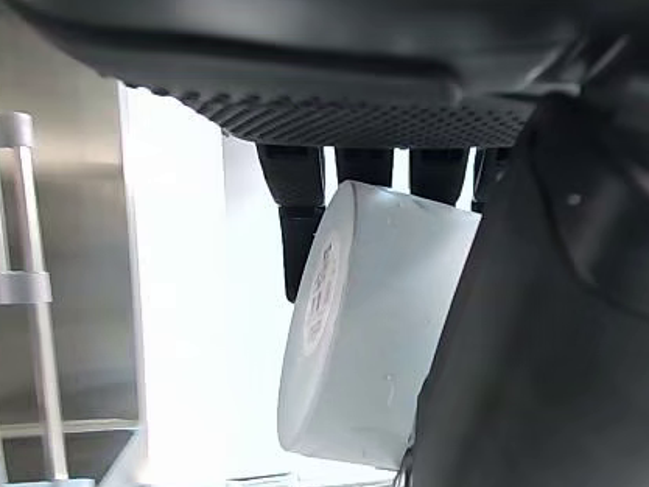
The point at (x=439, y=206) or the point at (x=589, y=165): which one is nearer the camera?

The point at (x=589, y=165).

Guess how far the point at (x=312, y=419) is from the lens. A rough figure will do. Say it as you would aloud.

Nine centimetres.

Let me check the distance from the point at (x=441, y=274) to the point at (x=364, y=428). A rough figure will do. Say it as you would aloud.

Three centimetres.

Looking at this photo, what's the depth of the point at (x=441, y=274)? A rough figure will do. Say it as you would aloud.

Nine centimetres.

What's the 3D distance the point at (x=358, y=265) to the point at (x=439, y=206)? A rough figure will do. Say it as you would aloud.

Three centimetres.

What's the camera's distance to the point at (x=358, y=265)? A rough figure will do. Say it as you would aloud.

Nine centimetres.

